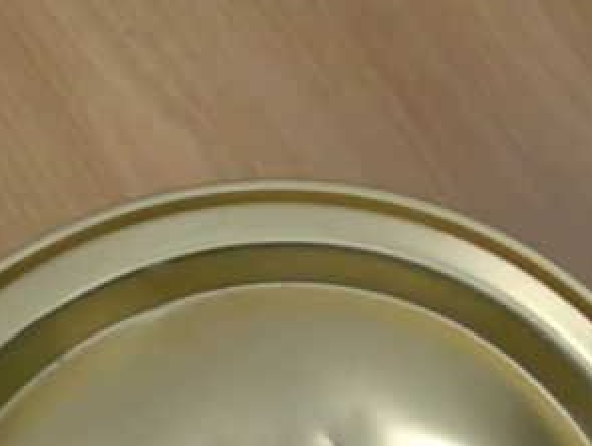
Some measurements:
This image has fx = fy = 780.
Prompt: Check whether the distance from the camera to point (109, 137) exceeds 20 centimetres. Yes or no?
Response: yes

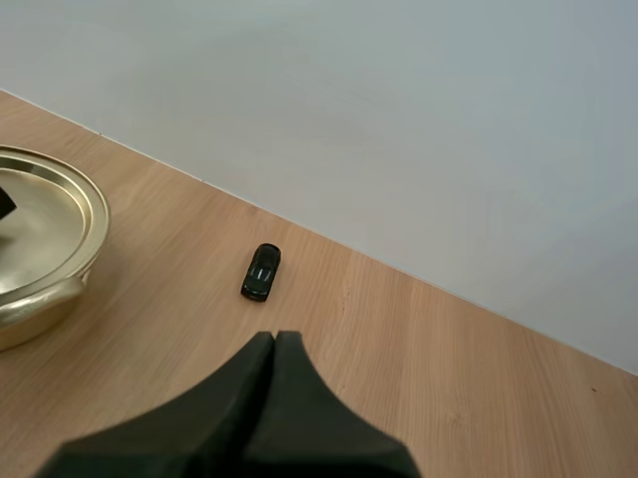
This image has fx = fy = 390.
Prompt: Check whether the distance from the camera to the car at (261, 272) exceeds 90 centimetres. Yes or no?
Response: no

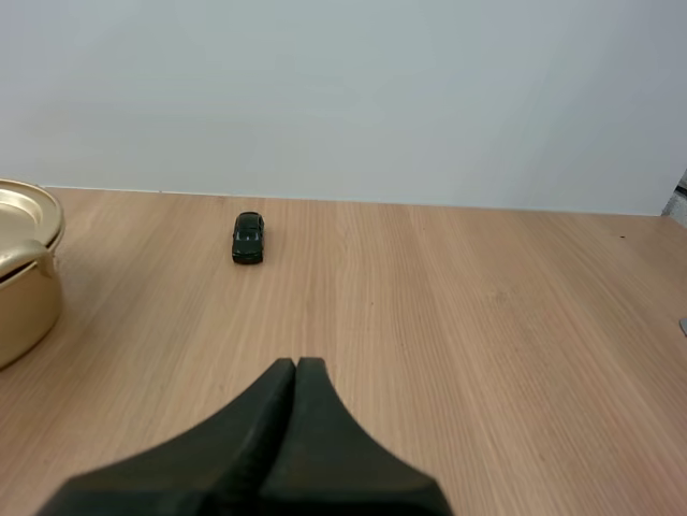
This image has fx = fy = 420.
Prompt: Check whether the distance from the camera to point (636, 317) exceeds 24 centimetres. Yes or no?
Response: yes

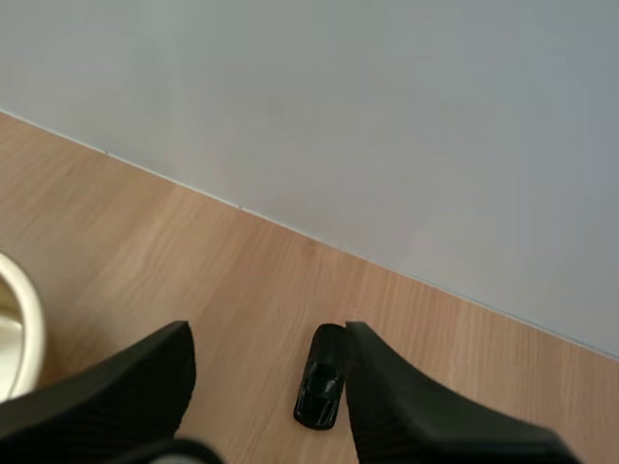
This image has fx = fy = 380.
Prompt: Check whether the distance from the camera to point (108, 376) exceeds 10 centimetres. Yes or no?
Response: no

